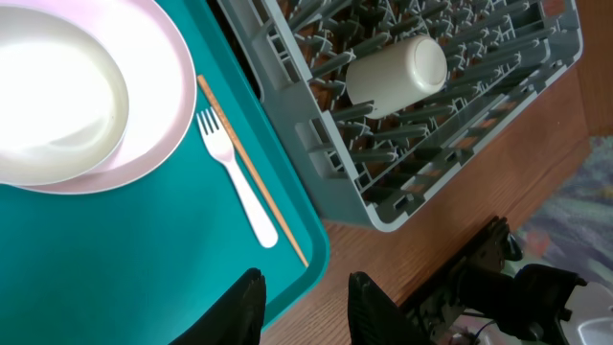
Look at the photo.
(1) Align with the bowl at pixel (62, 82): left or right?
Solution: Should be left.
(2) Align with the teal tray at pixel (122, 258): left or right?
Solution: Should be left.
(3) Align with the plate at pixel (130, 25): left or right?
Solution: Should be left.
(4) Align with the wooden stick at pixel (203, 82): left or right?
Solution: Should be left.
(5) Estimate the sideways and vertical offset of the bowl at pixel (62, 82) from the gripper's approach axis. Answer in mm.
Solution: The sideways and vertical offset from the gripper's axis to the bowl at pixel (62, 82) is 200 mm to the left and 27 mm up.
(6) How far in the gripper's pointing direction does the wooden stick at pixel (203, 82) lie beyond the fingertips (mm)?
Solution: Looks like 242 mm.
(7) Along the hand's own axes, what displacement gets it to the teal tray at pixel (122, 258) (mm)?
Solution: You'd move 167 mm to the left, 120 mm down and 146 mm forward.
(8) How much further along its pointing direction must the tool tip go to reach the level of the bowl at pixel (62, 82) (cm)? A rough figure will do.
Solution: 19 cm in the pointing direction.
